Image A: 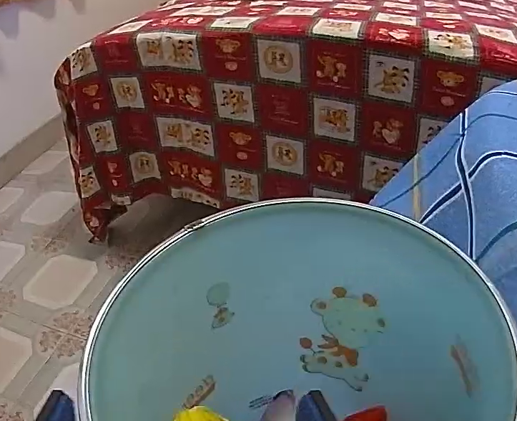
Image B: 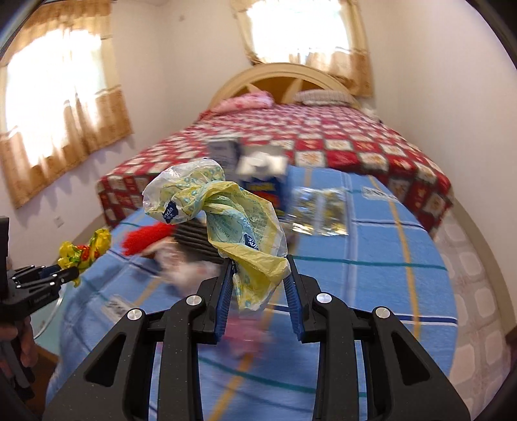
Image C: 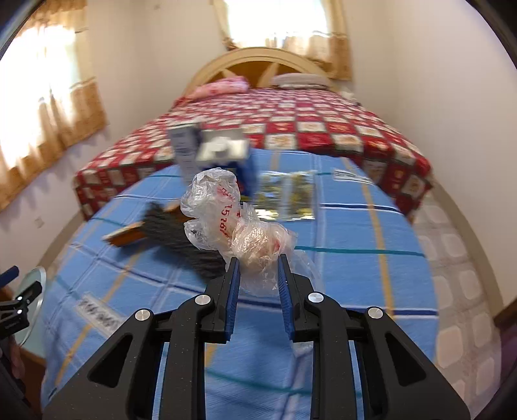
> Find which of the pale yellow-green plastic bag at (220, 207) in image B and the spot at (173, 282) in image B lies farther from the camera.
My answer is the spot at (173, 282) in image B.
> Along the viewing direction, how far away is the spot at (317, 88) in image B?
193.9cm, roughly.
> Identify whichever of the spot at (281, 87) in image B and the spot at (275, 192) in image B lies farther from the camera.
The spot at (281, 87) in image B is deeper.
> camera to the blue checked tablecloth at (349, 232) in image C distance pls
Maybe 23.0cm.
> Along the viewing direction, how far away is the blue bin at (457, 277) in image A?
The blue bin at (457, 277) in image A sits about 23.5cm away.
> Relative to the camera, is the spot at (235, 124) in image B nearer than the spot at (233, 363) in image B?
Nope.
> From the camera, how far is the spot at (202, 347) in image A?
The spot at (202, 347) in image A sits about 30.4cm away.
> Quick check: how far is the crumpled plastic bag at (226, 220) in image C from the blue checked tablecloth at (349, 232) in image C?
roughly 16.8cm
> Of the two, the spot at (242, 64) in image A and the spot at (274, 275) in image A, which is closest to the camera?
The spot at (274, 275) in image A.
